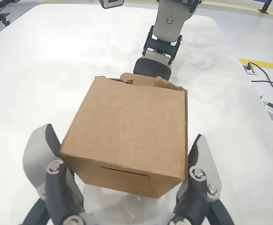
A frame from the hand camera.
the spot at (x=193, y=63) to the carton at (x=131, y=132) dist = 27.1 centimeters.
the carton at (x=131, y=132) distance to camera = 9.8 centimeters.
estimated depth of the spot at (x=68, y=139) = 9.2 centimeters.
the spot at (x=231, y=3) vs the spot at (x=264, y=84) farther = The spot at (x=231, y=3).
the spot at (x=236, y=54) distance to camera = 152.8 centimeters.
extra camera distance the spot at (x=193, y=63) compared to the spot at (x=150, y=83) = 17.8 centimeters.
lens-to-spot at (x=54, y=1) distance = 250.3 centimeters.
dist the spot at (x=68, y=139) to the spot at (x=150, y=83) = 8.5 centimeters.
